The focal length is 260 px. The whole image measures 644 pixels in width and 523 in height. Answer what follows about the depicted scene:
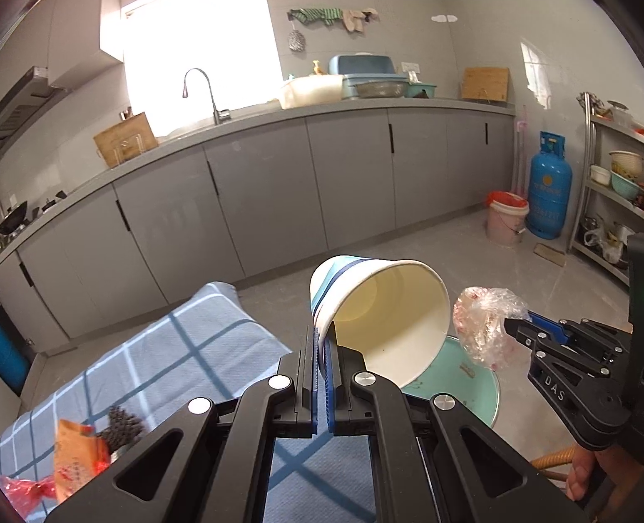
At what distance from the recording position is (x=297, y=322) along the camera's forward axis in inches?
39.87

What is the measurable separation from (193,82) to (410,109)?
1.170m

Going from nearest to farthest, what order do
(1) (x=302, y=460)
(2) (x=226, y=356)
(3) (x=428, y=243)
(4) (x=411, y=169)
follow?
(1) (x=302, y=460) → (2) (x=226, y=356) → (4) (x=411, y=169) → (3) (x=428, y=243)

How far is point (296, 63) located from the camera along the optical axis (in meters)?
1.228

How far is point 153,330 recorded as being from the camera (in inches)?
13.64

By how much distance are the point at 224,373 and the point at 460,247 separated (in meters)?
1.327

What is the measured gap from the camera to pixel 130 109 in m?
0.967

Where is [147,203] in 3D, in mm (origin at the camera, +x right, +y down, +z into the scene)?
(-709, -241, 857)

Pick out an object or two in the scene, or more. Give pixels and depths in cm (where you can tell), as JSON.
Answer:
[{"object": "orange wrapper", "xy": [75, 455]}, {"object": "paper cup", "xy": [386, 309], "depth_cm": 15.8}, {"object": "checked blue tablecloth", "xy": [181, 360], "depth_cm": 29.6}]

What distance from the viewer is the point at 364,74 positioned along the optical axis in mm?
1065

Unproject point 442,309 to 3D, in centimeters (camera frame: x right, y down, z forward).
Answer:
(6.5, 2.6, 12.7)

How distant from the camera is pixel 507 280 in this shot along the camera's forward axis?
98.3 centimetres

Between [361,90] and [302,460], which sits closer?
[302,460]

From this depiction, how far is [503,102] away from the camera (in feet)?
4.172

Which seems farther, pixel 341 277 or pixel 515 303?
pixel 515 303

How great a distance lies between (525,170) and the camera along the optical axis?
134.2cm

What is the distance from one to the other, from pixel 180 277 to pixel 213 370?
943 millimetres

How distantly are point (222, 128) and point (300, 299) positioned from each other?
30.93 inches
